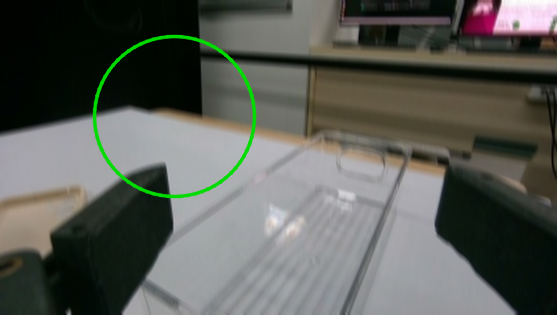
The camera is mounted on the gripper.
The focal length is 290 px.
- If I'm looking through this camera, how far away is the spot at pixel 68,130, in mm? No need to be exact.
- 539 millimetres
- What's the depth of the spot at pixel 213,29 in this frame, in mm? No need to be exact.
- 1706 millimetres
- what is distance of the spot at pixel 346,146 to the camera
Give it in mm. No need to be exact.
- 313 millimetres
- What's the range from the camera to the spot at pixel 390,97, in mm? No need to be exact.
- 1372 millimetres
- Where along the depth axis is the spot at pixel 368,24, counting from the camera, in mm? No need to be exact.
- 1664 millimetres
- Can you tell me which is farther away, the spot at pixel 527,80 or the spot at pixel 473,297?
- the spot at pixel 527,80
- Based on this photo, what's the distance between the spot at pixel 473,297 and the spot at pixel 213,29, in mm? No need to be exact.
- 1811 millimetres
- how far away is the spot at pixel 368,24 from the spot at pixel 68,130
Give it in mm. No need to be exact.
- 1630 millimetres
